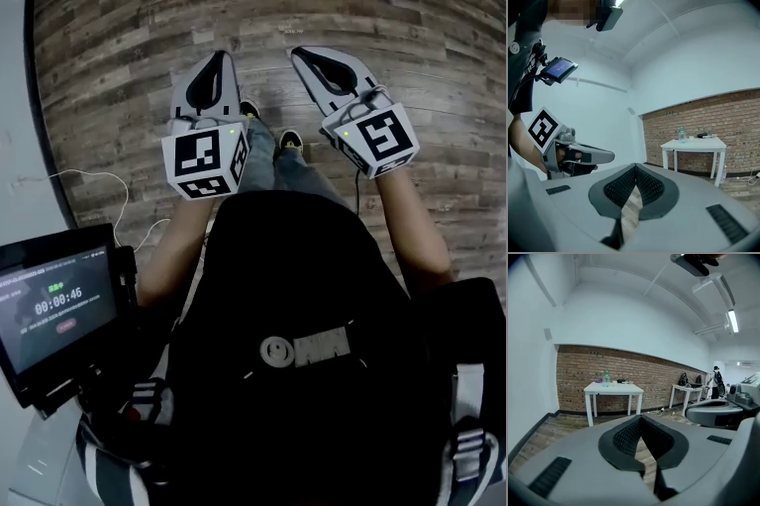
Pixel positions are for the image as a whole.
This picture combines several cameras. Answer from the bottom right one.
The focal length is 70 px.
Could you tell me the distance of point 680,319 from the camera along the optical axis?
167.6 centimetres

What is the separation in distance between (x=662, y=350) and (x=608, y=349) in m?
1.197

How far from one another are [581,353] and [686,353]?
2716mm

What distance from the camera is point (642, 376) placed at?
1.710m

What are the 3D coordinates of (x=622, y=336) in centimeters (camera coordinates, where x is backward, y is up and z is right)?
(-131.3, 83.4, -22.0)

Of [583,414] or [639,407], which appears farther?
[583,414]

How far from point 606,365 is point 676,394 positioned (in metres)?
2.123

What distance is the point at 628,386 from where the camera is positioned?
123.6 cm

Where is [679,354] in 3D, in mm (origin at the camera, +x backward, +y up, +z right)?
(-1811, 712, 1245)

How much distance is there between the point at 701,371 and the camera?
2550mm

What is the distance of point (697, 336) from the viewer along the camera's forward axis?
2.026 m

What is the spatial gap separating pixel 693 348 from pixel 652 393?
2.124 m

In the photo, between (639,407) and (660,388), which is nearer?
(639,407)

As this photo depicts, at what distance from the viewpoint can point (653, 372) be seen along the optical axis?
178.7 cm

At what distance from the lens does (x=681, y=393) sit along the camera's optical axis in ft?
7.249

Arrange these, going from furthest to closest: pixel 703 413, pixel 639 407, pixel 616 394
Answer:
1. pixel 639 407
2. pixel 616 394
3. pixel 703 413

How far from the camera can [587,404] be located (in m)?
0.885
